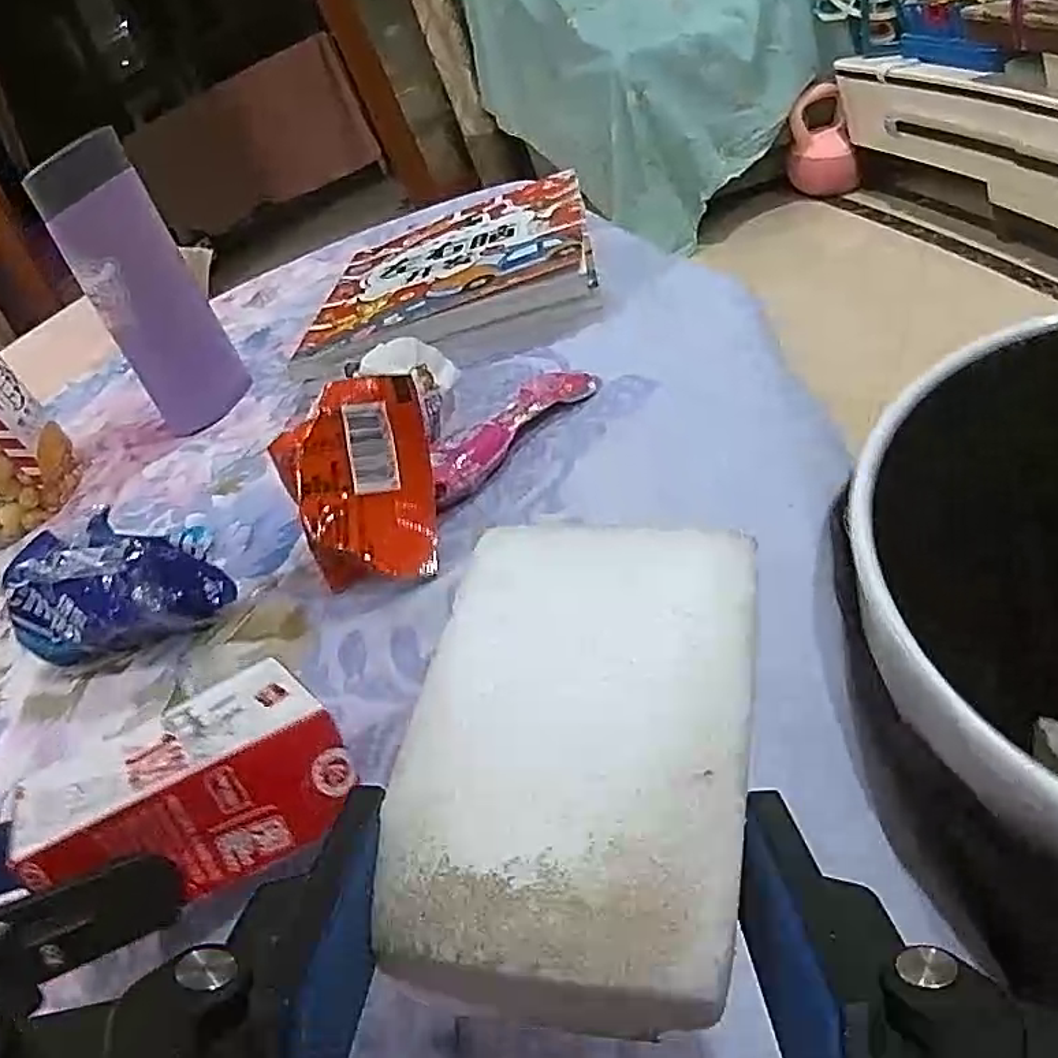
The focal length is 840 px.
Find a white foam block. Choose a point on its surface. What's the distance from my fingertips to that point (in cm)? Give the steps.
Where the fingertips would meet: at (565, 824), depth ≈ 12.9 cm
White foam block: at (566, 789), depth ≈ 10.9 cm
Ahead = object depth - fingertip depth = 10.9 - 12.9 = -2.0 cm
Right of the fingertips ≈ 0.0 cm
Down from the fingertips ≈ -1.0 cm
Total distance = √(ahead² + right² + down²) = √((-2.0)² + 0.0² + (-1.0)²) = 2.2 cm
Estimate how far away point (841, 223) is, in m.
1.593
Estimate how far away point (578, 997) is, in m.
0.094
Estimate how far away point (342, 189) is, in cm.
346.8
